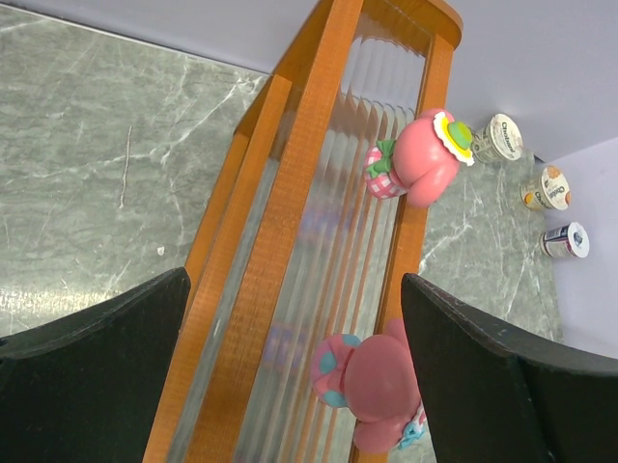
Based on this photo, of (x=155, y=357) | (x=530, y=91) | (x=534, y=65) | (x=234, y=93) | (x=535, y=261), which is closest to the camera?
(x=155, y=357)

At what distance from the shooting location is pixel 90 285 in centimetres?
40.7

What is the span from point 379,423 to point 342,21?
0.240 metres

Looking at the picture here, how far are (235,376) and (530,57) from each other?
2.094 feet

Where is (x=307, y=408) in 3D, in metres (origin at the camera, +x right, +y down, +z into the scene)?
(0.000, 0.092, 0.199)

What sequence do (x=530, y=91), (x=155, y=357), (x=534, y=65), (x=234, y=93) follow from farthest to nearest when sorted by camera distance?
(x=530, y=91) > (x=534, y=65) > (x=234, y=93) > (x=155, y=357)

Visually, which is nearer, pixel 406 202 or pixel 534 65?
pixel 406 202

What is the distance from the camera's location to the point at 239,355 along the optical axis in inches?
6.99

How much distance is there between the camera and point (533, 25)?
0.505 meters

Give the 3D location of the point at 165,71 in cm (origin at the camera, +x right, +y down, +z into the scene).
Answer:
(-18.7, -21.4, 49.5)

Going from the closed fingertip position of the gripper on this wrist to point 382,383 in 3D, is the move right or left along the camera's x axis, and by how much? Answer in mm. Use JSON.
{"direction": "right", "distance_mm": 38}

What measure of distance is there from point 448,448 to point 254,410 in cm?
11.1

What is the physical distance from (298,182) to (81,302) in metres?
0.319

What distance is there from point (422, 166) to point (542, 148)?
78.5 cm

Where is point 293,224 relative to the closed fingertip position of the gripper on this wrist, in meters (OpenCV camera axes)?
(-0.002, -0.023, 0.054)

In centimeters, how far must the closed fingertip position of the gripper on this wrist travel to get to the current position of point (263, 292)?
4.4

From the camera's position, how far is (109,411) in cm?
9.2

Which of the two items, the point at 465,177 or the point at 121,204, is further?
the point at 465,177

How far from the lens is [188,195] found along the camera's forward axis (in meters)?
0.476

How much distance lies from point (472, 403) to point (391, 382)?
0.078 meters

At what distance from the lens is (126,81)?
469 millimetres

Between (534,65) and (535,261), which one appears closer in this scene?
(534,65)

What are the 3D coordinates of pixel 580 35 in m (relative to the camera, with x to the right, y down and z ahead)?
(0.378, -0.275, 0.518)

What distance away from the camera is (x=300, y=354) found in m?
0.203

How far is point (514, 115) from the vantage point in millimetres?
724

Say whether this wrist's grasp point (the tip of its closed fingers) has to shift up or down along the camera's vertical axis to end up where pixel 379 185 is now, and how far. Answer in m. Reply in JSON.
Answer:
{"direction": "up", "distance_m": 0.047}

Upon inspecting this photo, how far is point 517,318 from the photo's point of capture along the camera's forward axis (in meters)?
0.712
